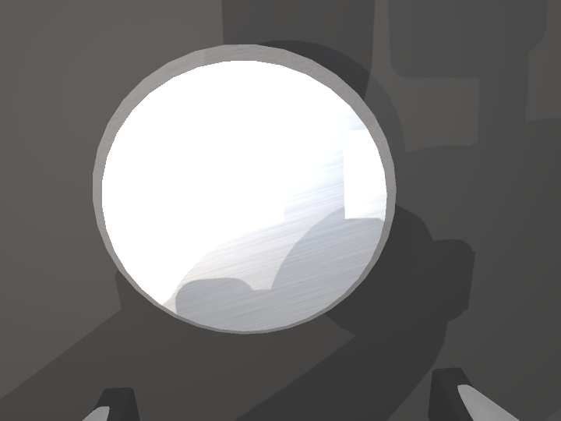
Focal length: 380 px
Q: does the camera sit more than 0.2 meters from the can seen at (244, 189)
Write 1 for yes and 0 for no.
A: 0
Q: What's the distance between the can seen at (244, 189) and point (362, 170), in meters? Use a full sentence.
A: The distance from the can seen at (244, 189) to point (362, 170) is 0.032 meters.
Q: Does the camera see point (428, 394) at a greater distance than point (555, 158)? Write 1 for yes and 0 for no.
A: 1
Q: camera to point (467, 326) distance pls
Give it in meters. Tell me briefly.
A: The picture puts point (467, 326) at a depth of 0.164 meters.
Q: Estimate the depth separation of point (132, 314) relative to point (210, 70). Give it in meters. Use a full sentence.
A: Taking point (210, 70) as the reference, point (132, 314) is farther away by 0.060 meters.
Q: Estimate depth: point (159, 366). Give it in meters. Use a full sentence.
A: The distance from the camera to point (159, 366) comes out to 0.161 meters.
